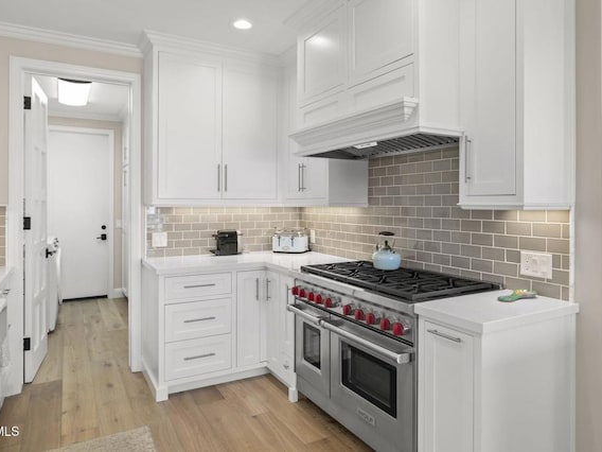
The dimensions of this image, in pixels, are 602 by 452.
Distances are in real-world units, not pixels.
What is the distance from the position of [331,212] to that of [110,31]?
7.01 feet

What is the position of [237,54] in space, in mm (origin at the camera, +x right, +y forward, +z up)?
(-510, 3694, 1389)

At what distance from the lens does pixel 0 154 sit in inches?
128

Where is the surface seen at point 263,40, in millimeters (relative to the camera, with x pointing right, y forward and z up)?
(-288, 3495, 1422)

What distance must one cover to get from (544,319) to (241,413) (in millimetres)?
1957

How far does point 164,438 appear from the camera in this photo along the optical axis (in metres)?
2.66

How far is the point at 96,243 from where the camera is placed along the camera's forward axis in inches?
256

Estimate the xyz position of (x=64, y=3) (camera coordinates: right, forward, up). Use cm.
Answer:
(-148, 288, 139)

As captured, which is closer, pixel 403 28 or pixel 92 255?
pixel 403 28

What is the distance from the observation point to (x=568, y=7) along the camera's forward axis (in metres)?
1.98

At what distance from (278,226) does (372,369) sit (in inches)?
83.2

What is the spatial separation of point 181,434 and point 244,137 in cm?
225

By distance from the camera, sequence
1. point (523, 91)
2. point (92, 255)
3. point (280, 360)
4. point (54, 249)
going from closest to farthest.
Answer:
point (523, 91) → point (280, 360) → point (54, 249) → point (92, 255)

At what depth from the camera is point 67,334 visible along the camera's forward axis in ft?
15.6

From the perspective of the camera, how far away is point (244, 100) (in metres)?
3.76

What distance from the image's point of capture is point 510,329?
1.78m

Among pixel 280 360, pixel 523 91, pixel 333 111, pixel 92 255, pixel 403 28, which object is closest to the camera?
pixel 523 91

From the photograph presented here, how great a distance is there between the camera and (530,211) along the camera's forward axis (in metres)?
2.19

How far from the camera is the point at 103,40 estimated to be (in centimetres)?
350

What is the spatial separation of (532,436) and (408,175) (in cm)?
162

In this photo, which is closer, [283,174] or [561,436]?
[561,436]

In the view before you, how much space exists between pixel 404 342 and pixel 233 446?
1.21 meters
